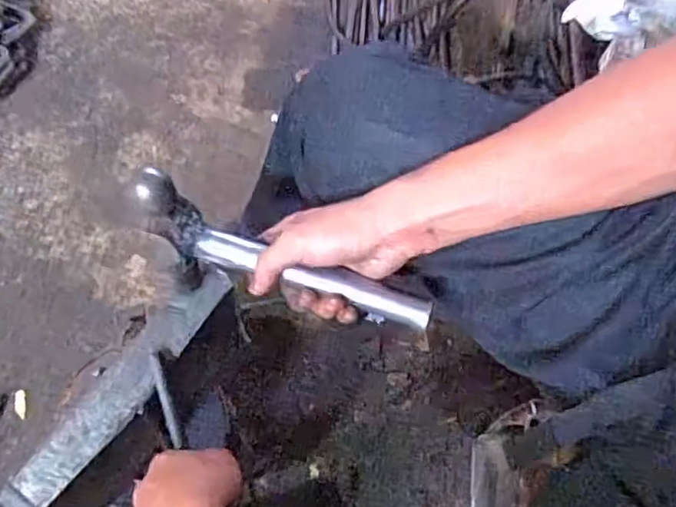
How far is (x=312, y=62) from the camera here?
1.169 metres

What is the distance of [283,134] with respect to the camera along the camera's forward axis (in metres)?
1.074

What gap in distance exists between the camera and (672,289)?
431mm

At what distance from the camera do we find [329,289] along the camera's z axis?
47.5cm

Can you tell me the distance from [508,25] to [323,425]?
0.746 meters

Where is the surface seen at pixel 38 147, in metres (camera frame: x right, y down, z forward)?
(-0.533, -0.189, 1.085)

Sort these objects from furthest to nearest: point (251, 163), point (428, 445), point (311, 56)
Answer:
1. point (311, 56)
2. point (251, 163)
3. point (428, 445)

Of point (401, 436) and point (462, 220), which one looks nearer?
point (462, 220)

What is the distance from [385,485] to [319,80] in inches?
28.30

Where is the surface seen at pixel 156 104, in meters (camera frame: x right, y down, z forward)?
(-0.340, -0.280, 1.143)

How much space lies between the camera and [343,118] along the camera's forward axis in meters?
1.040

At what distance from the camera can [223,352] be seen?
0.871 m

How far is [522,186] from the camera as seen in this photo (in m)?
0.402

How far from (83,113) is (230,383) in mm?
607

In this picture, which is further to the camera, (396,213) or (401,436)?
(401,436)

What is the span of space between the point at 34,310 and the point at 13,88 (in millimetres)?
465

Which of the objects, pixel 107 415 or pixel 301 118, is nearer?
pixel 107 415

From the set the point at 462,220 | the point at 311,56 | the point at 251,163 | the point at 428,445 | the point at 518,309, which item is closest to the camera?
the point at 462,220

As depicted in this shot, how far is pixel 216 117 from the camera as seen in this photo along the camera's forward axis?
1126 mm

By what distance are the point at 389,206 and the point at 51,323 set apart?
708 millimetres

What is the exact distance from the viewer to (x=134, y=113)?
112.7 centimetres

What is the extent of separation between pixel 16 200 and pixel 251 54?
50.9 centimetres

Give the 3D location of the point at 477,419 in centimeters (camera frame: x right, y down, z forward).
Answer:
(20.0, 23.8, 87.4)
